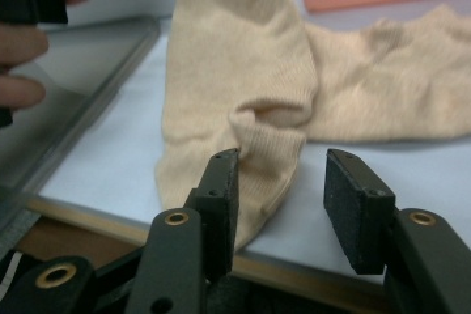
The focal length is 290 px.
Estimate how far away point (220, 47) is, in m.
0.155
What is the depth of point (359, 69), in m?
0.125
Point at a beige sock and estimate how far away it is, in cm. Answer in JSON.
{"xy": [278, 81], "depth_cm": 12.2}
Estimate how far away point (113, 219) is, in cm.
14.4
